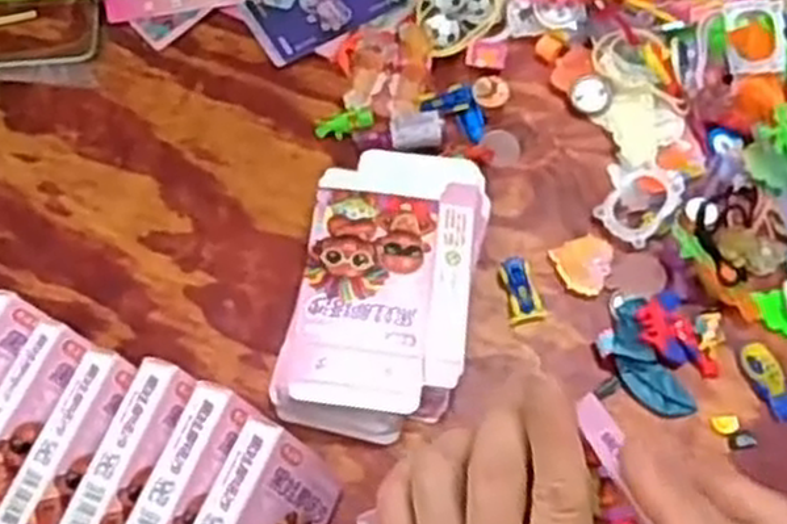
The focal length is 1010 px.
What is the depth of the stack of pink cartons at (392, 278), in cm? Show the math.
Edges: (422, 154), (355, 439)
Physical size ~ 15.5 cm
Size in pixels = sqrt((422 - 355)**2 + (439 - 154)**2) = 293 px
Depth = focal length * physical size / size in pixels = 1010 * 15.5 / 293 = 53.4 cm
